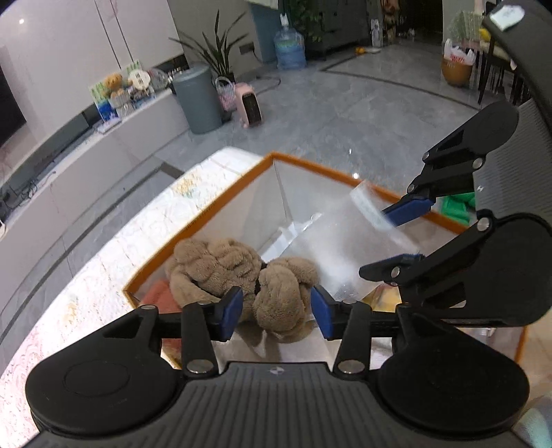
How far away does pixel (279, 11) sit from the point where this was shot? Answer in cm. 172.5 cm
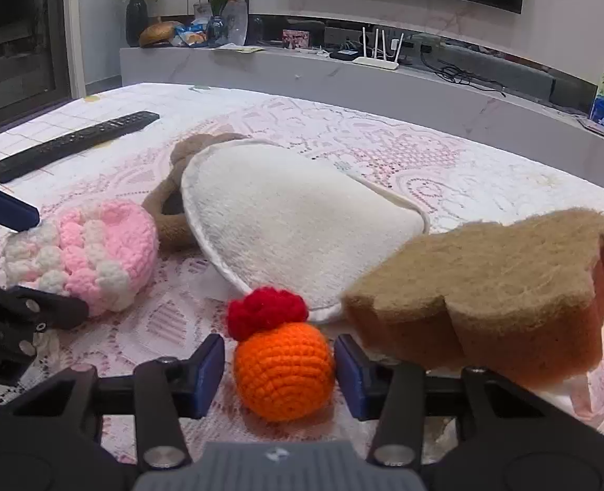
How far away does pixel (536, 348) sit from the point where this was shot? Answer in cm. 9.6 cm
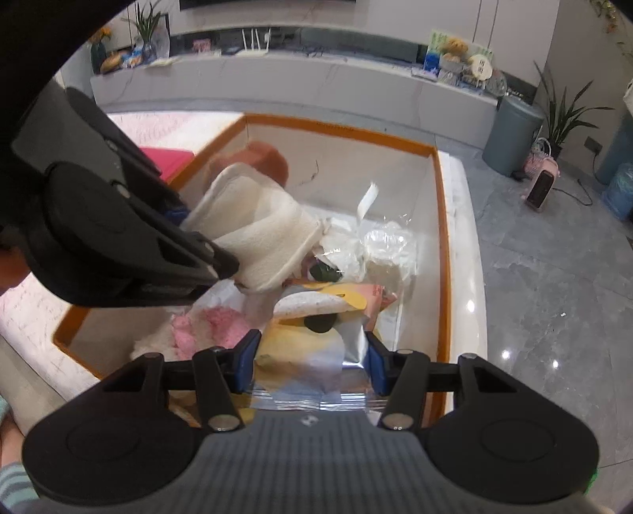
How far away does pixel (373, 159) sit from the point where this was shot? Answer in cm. 28.9 cm
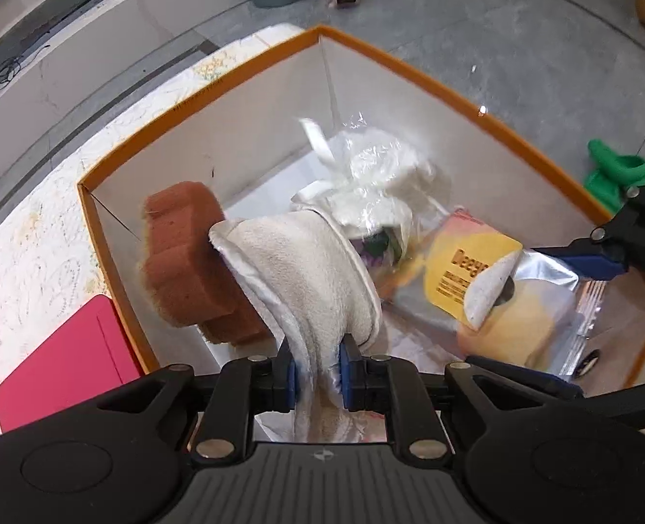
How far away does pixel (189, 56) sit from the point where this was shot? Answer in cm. 117.2 cm
